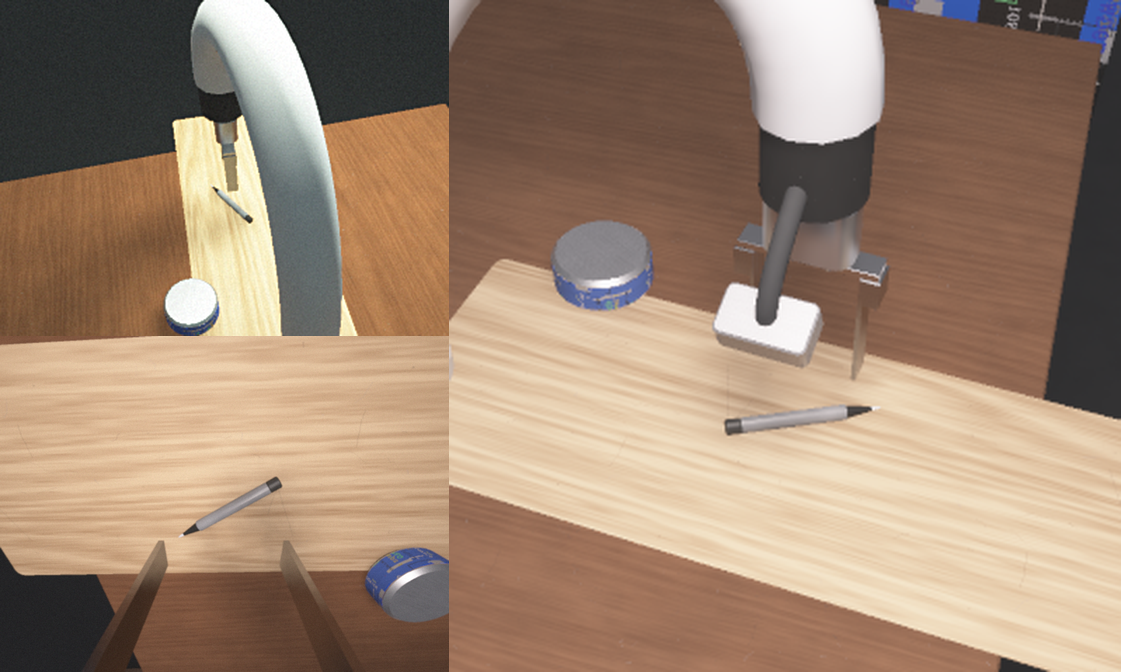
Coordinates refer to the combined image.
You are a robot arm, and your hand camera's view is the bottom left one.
Input: How far must the jaws travel forward to reach the level of the marker seen at (235, 505)?
a) 18.9 cm b) 6.6 cm c) 32.1 cm d) 11.2 cm
Output: b
Input: Left or right: where is the can seen at (410, 585) relative to the jaws?
a) left b) right
Output: b
Input: Project the fingertip-to-can seen at (410, 585) vector onto the approach axis: how long is it?
a) 5.9 cm b) 3.8 cm
Output: b
Input: how to center the jaws on the marker seen at (235, 505)? left or right, up or down, how much
I need it in centimeters.
Output: right by 1.1 cm, up by 0.4 cm
Input: If I want the jaws centered on the can seen at (410, 585) vertically in the wrist view, how far up or down do I go?
a) down by 7.2 cm b) up by 7.2 cm
Output: a
